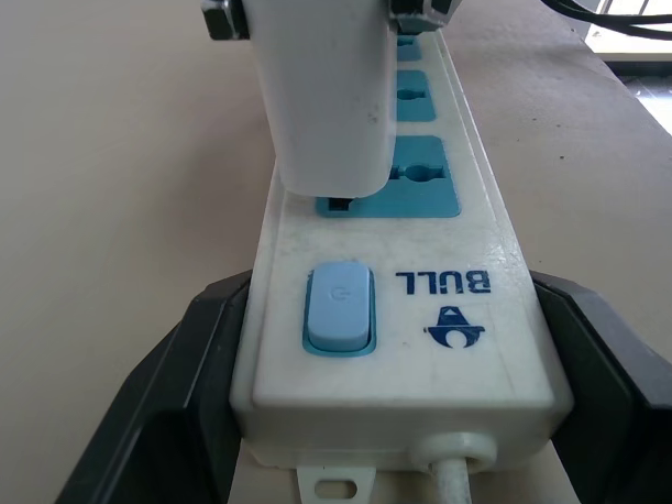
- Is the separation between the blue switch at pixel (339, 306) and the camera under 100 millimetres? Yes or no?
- yes
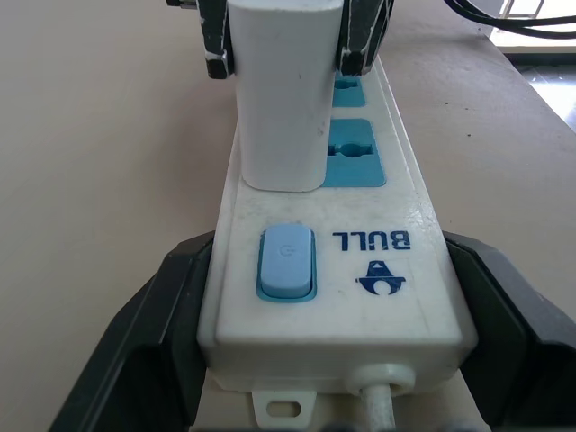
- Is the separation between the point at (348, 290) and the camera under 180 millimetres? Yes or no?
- yes
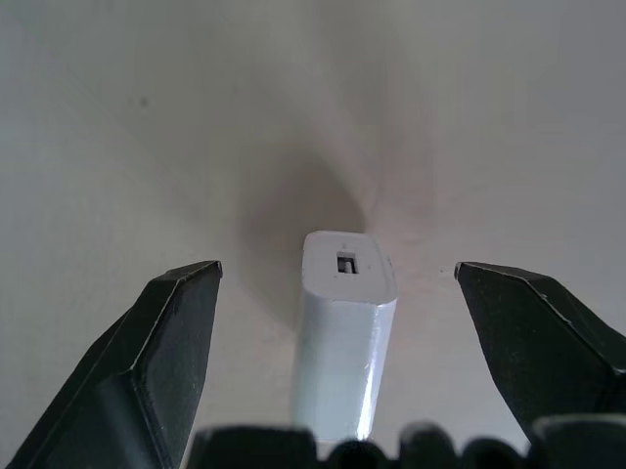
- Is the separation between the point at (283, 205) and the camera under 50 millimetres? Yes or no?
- no
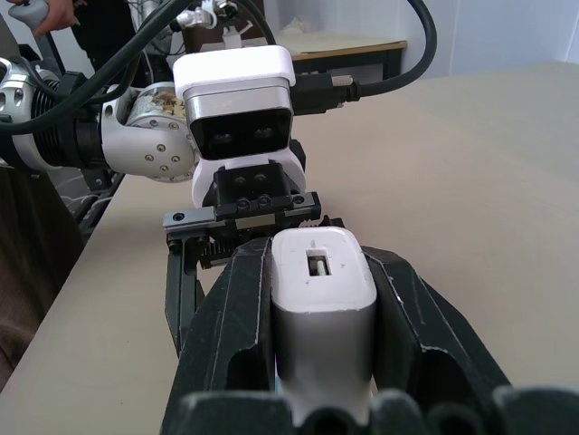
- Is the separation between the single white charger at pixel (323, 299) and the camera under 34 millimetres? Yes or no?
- no
